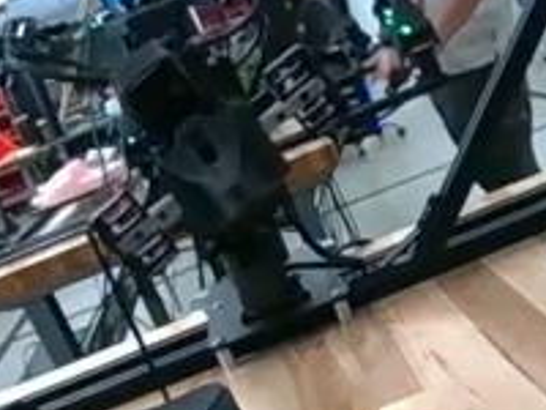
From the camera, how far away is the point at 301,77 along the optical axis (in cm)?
60.6

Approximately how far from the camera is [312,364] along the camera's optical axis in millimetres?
692

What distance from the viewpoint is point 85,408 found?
785 mm

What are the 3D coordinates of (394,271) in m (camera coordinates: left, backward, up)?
(-0.108, -0.774, -0.060)

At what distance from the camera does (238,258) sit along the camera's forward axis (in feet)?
2.55

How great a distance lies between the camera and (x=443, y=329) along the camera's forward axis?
655 mm

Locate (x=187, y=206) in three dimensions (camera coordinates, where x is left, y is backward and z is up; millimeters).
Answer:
(62, -664, -3)

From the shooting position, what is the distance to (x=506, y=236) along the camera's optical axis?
2.549ft

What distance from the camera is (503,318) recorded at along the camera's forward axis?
24.69 inches

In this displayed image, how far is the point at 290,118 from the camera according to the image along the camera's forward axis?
1.992ft

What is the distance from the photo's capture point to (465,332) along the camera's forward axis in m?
0.63

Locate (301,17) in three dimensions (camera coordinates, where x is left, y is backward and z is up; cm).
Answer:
(-2.2, -64.9, 13.0)
